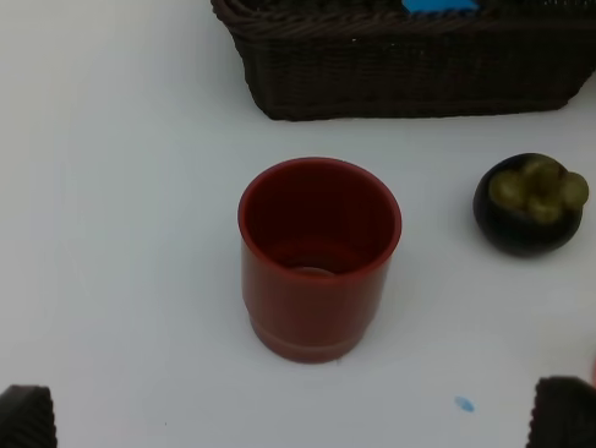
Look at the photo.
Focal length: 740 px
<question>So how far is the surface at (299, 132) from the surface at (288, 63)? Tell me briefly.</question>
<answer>About 6.4 cm.</answer>
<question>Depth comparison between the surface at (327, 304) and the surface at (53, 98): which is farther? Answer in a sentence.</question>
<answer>The surface at (53, 98) is further.</answer>
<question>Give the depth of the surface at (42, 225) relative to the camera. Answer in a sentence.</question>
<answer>The surface at (42, 225) sits about 45.5 cm away.</answer>
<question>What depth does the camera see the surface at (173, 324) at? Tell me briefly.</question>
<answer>Looks like 41.9 cm.</answer>
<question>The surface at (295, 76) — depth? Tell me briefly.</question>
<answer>Close to 48.8 cm.</answer>
